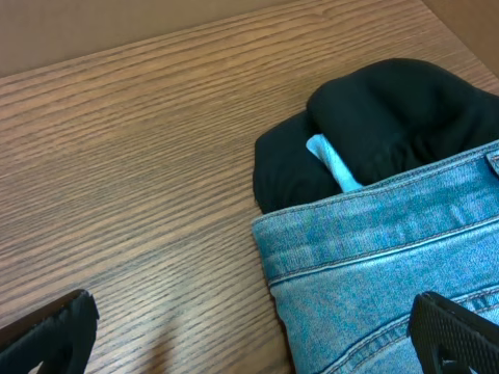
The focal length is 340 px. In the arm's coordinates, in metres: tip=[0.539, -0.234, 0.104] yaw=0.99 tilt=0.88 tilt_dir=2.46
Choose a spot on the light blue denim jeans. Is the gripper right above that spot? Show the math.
Light blue denim jeans: pixel (422, 269)
Spot straight below the gripper: (229, 327)
Error right in the picture ≈ 0.098 m
Error up in the picture ≈ 0.028 m
Picture right, in the arm's axes = (cos(yaw), sin(yaw)) = (cos(0.99), sin(0.99)) = (0.549, 0.836)
Picture up, in the arm's axes = (-sin(yaw), cos(yaw)) = (-0.836, 0.549)
Move = error right × picture right + error up × picture up = 0.098 × (0.549, 0.836) + 0.028 × (-0.836, 0.549) = (0.030, 0.097) m
Goal = tip + move = (0.539, -0.234) + (0.030, 0.097) = (0.569, -0.137) m
Distance to move = √(0.030² + 0.097²) = 0.102 m
Lined up (within 0.02 m)? 0.102 ≥ 0.02, so no
